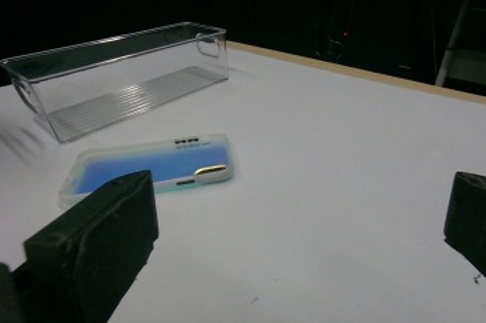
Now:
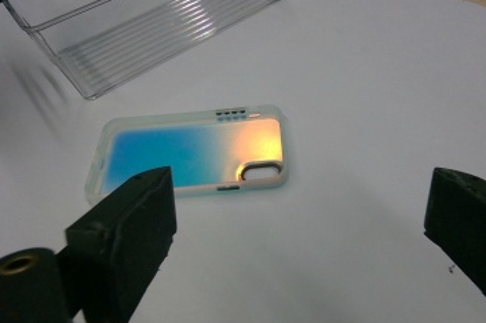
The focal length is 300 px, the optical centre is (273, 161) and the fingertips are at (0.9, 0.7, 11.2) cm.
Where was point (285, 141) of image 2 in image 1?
[231, 155]
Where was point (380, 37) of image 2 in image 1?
[299, 98]
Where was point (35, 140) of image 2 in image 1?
[10, 173]
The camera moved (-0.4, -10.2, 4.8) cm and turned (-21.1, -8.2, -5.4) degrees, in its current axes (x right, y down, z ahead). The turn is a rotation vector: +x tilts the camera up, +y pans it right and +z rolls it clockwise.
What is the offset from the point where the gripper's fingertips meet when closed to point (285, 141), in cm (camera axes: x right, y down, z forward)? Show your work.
Same point in image 1: (231, 155)
Lens distortion: small
Without the rotation = (231, 155) rotated by (21.1, 8.2, 5.4) degrees = (279, 37)
Disparity in y = 37 - 141 = -104 px
Pixels from centre = 37 - 161 = -124 px
Depth = (focal length · move down - pixels from centre · move ahead) / disparity = (300 · (-10.2) - (-124) · 4.8) / (-104) = (-3060 - (-595.2)) / (-104) = -2464.8 / (-104) = 23.7 cm
Right of the camera = (x - centre x) · depth / focal length = (285 - 273) · 23.7 / 300 = 0.9 cm
Down from the camera = (y - centre y) · depth / focal length = (141 - 161) · 23.7 / 300 = -1.6 cm
From the fingertips = (right, down, depth) - fingertips = (0.9, -1.6, 23.7) - (0.9, 0.7, 11.2) = (0.0, -2.3, 12.5) cm
Between the fingers? no
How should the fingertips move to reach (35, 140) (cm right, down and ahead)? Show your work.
Same point in image 1: (10, 173)
Lens distortion: small
Without the rotation = (10, 173) rotated by (21.1, 8.2, 5.4) degrees = (69, 41)
Disparity in y = 41 - 140 = -99 px
Pixels from centre = 41 - 161 = -120 px
Depth = (focal length · move down - pixels from centre · move ahead) / disparity = (300 · (-10.2) - (-120) · 4.8) / (-99) = (-3060 - (-576)) / (-99) = -2484 / (-99) = 25.1 cm
Right of the camera ≈ -20.1 cm
Down from the camera ≈ -1.8 cm
From the fingertips = (right, down, depth) - fingertips = (-20.1, -1.8, 25.1) - (0.9, 0.7, 11.2) = (-21.0, -2.5, 13.9) cm
Between the fingers? no
